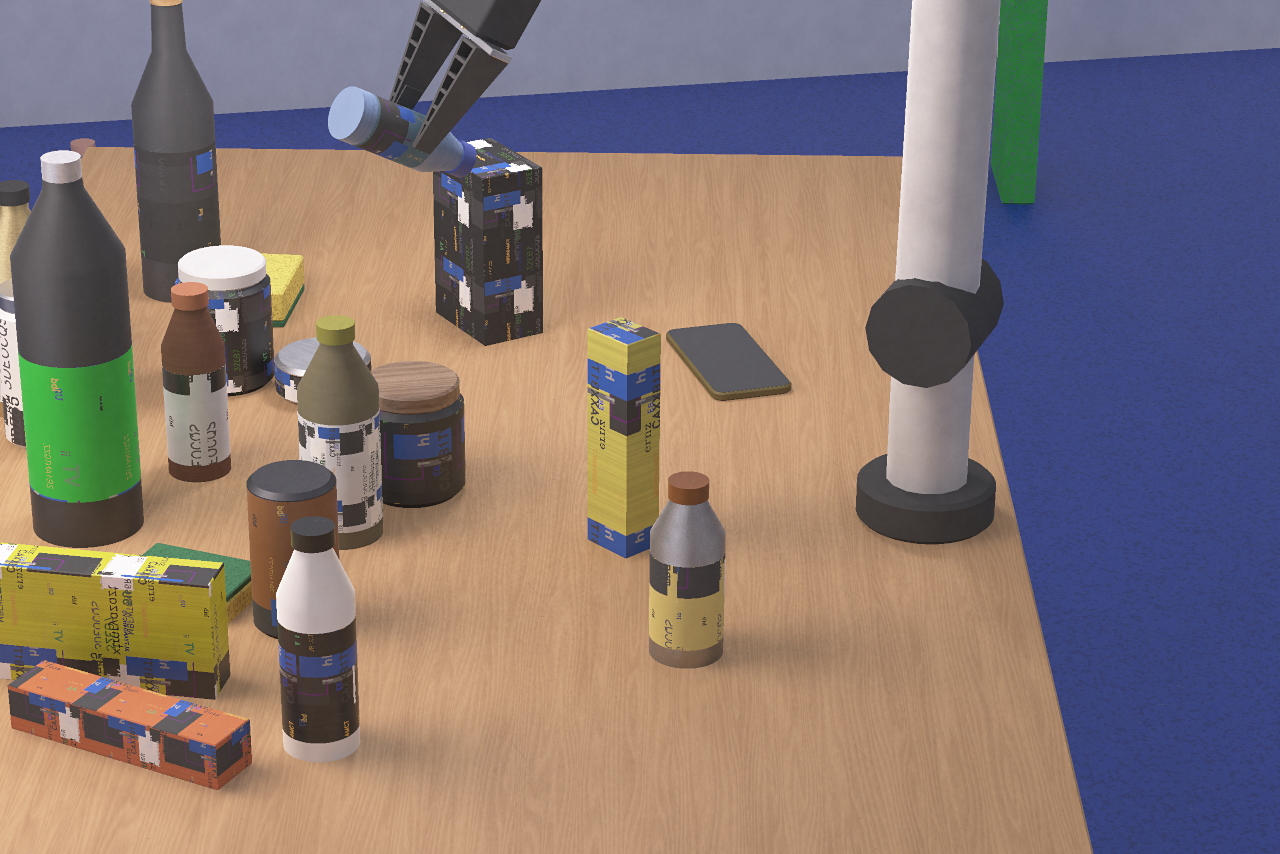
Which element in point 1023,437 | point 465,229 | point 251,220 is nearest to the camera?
point 465,229

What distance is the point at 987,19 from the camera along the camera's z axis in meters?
2.214

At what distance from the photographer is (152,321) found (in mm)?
2774

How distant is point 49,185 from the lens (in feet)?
7.398

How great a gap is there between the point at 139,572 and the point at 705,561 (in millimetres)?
405

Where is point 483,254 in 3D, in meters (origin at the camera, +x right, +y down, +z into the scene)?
(-0.142, -0.156, 2.688)

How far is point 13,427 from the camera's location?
8.218 ft

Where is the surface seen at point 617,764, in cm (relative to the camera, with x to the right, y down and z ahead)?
(-1.6, 23.4, 205.5)

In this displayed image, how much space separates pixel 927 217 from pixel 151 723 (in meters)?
0.707

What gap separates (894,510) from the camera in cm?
235.9

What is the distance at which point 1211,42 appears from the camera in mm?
6409

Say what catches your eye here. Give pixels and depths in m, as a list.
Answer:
- jar [237,310]: 2.582 m

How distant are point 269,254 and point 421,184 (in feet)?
1.062

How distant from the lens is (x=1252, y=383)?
4792 mm

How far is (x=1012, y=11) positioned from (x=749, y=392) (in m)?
2.933

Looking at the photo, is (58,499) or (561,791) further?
(58,499)

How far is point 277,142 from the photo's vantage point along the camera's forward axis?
5.830m

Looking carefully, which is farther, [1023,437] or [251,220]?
[1023,437]
